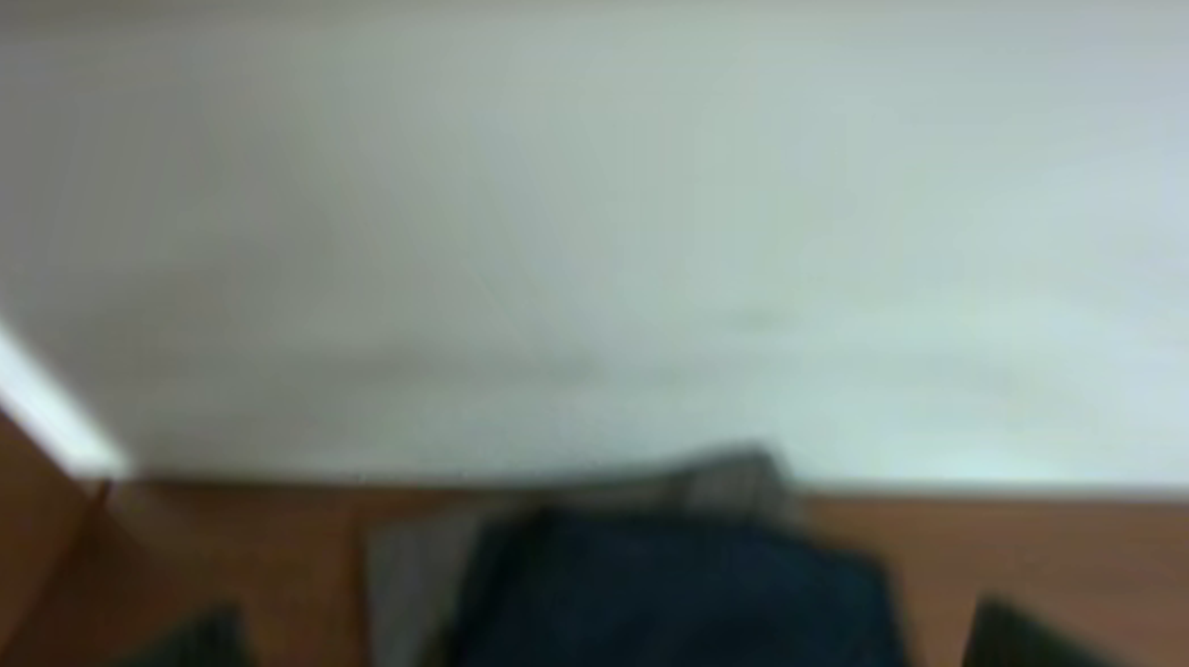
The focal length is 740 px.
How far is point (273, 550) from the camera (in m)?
0.562
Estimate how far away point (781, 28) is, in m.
0.324
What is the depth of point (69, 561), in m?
0.570
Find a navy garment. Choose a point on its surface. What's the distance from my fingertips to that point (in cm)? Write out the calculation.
Where the fingertips would meet: pixel (605, 638), depth ≈ 9.5 cm
Navy garment: pixel (681, 656), depth ≈ 42.8 cm
Forward = object depth − fingertip depth = 42.8 − 9.5 = 33.3 cm
Right of the fingertips ≈ 4.1 cm
Down from the fingertips ≈ 12.9 cm
Straight-line distance = √(forward² + right² + down²) = √(33.3² + 4.1² + 12.9²) = 35.9 cm
